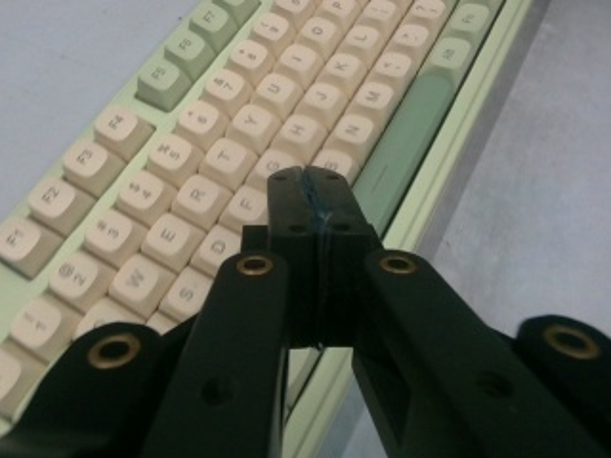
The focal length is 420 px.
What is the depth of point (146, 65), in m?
0.179
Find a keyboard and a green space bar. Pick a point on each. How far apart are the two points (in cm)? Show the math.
Keyboard: pixel (338, 84), depth ≈ 17.3 cm
Green space bar: pixel (403, 145), depth ≈ 15.6 cm
Difference across the image ≈ 3.6 cm
Depth difference = 17.3 - 15.6 = 1.7 cm
Distance = √(difference across the image² + depth difference²) = √(3.6² + 1.7²) = 4.0 cm
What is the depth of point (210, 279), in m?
0.139
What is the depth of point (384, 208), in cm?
14.6
